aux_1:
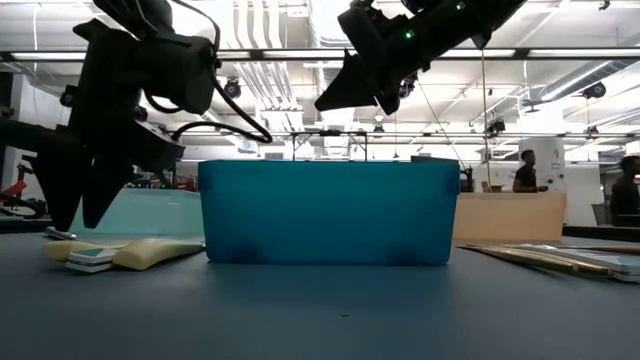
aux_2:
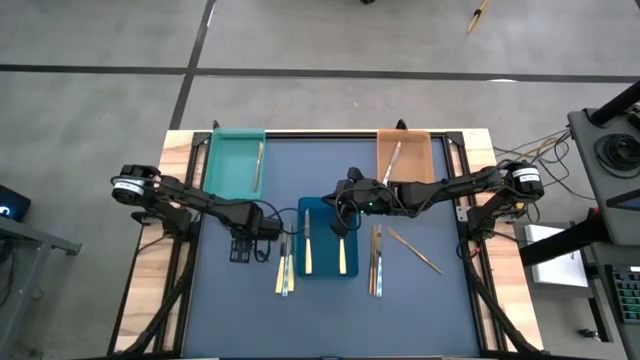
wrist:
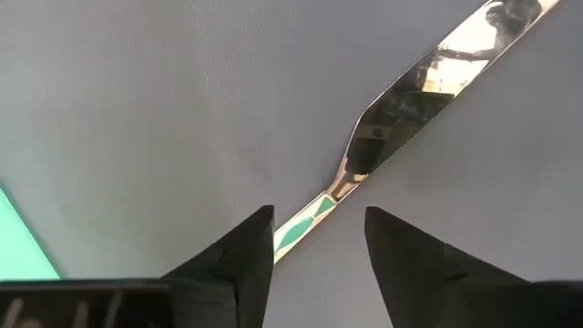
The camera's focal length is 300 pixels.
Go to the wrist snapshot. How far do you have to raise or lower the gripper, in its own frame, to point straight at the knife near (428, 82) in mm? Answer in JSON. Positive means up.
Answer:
{"up_mm": 49}
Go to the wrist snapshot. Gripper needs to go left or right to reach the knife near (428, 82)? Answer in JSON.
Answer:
{"estimate": "right"}
